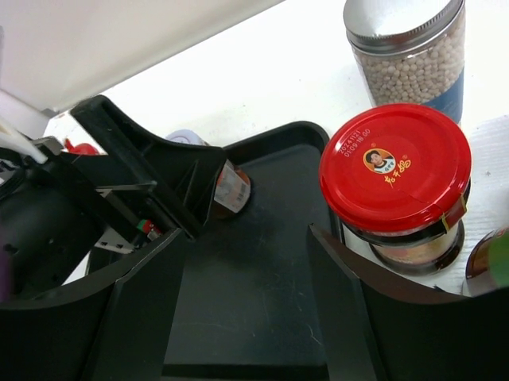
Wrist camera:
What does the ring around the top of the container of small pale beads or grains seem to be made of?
Silvery metal

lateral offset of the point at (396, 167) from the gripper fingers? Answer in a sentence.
Laterally, the point at (396, 167) lies away from the gripper tips by 0.068m right.

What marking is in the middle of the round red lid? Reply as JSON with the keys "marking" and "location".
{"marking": "small picture of a person's face", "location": "middle of the red lid"}

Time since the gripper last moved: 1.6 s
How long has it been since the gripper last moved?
1.6 seconds

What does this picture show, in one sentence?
A wrist or gripper camera looks down on a white surface with a dark tray, several jars and containers, and black gripper parts in view.

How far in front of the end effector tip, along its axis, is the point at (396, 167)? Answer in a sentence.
Moving straight along its axis, the tool tip reaches the level of the point at (396, 167) after 0.018m.

